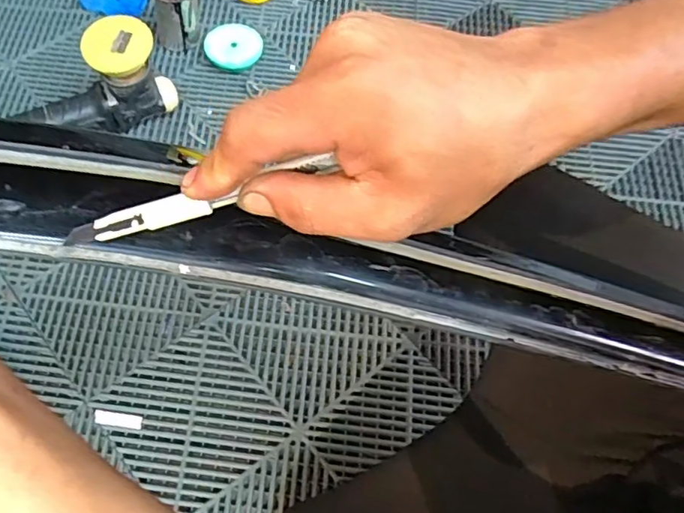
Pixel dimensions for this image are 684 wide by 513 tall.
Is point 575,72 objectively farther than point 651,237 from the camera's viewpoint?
No

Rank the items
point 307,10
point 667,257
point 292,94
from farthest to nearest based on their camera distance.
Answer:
point 307,10 > point 667,257 > point 292,94

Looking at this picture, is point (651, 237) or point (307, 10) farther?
point (307, 10)

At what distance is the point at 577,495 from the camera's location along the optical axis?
18.09 inches

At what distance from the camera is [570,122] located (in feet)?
0.736

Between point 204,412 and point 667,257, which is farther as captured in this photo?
point 204,412

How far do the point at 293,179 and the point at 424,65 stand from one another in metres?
0.062

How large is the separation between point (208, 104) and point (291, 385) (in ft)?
1.591

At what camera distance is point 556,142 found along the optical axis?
22.5cm

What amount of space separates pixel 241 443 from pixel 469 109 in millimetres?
575

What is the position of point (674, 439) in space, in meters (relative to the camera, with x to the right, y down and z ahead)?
(0.244, 0.140, 0.451)

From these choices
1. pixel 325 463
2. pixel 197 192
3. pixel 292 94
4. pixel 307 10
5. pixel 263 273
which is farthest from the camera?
pixel 307 10

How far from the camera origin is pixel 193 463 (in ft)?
2.138

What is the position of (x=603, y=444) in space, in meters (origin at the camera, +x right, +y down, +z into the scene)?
(0.202, 0.151, 0.466)

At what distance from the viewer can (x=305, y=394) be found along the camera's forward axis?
0.721m

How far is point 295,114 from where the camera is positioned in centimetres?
19.1

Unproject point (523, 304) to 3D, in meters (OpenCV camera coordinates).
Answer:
(0.102, 0.029, 0.342)

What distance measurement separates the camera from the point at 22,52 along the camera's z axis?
0.908m

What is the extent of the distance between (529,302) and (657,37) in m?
0.155

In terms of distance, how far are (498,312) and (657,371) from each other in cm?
11.7

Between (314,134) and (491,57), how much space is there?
0.075m

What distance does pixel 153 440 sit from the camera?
0.656 meters

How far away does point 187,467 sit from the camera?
648 mm
